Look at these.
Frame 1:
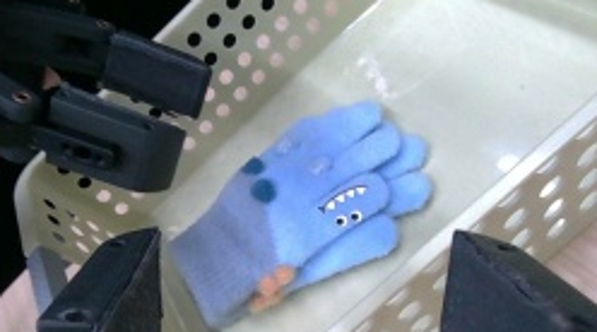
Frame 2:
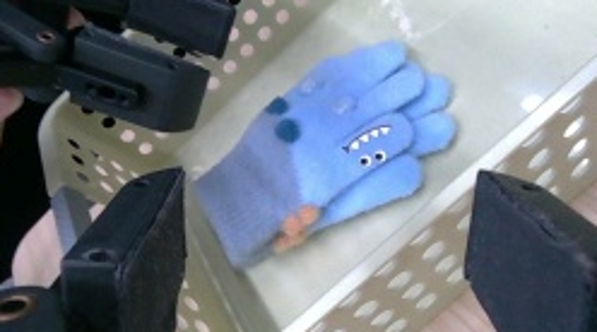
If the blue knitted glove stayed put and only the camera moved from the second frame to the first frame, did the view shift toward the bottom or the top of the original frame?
the top
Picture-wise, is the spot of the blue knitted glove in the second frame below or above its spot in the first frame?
above
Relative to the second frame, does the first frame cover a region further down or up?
up
